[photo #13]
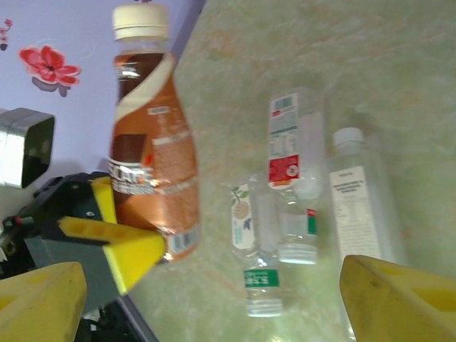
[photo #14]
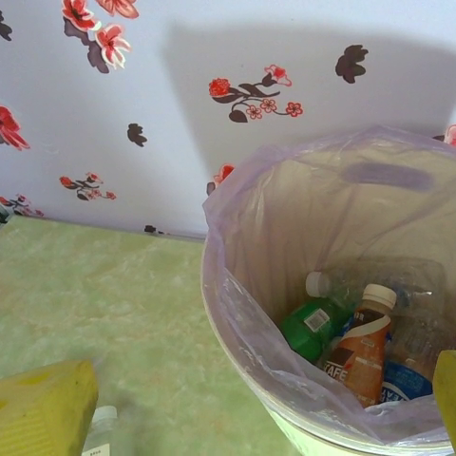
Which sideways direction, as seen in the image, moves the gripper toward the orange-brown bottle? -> right
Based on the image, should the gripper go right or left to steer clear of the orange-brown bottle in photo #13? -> right
